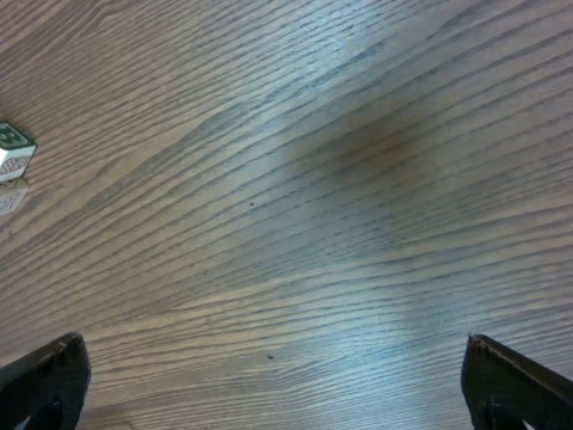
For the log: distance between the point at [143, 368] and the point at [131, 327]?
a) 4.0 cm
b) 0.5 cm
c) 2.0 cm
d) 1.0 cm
a
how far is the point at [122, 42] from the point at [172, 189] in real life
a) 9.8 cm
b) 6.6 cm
a
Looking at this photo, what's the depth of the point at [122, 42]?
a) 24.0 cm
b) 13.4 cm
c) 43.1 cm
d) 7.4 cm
a
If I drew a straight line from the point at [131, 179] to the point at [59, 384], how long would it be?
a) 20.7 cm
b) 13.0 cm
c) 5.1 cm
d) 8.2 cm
a
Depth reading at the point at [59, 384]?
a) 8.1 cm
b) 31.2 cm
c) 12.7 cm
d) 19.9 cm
a
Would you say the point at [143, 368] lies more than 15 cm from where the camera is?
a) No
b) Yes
b
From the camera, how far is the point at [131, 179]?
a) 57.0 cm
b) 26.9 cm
b
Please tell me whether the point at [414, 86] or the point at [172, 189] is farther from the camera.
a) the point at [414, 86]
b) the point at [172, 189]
b
